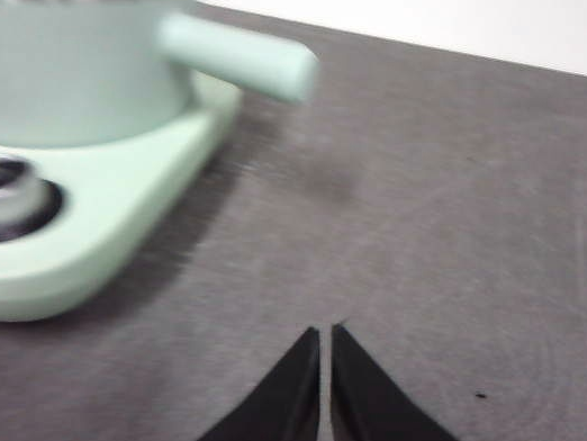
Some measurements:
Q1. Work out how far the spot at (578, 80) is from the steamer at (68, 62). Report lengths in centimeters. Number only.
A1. 60.9

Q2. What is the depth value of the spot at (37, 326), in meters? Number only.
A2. 0.256

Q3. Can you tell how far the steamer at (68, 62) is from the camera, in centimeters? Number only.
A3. 25.8

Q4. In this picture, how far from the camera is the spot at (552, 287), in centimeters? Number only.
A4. 31.6

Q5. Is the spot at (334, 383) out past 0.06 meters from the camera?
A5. yes

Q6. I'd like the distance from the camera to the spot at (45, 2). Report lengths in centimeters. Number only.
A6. 24.0

